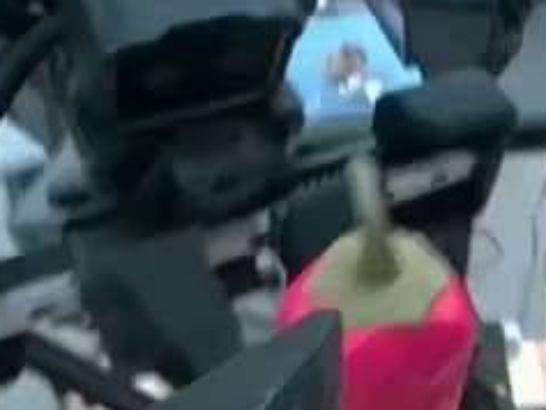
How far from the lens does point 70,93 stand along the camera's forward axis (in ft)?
0.650

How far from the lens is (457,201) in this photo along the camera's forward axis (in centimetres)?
25.4

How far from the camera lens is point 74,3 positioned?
0.599 ft

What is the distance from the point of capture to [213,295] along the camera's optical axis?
0.196 m

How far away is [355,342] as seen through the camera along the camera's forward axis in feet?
0.441

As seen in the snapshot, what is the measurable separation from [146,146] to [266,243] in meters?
0.045

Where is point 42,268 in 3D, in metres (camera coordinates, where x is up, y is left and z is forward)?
(-0.017, 0.057, 0.213)

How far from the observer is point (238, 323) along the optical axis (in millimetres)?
195

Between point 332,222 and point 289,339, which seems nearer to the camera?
point 289,339

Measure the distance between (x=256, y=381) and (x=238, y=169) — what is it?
0.437 feet

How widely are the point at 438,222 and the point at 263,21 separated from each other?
0.110 metres

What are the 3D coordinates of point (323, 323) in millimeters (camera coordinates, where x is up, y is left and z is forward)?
(-16, -7, 100)

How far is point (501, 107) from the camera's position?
0.735 ft

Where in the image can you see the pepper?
(383, 381)

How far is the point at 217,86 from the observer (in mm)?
199

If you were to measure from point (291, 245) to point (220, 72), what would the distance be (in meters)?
0.056
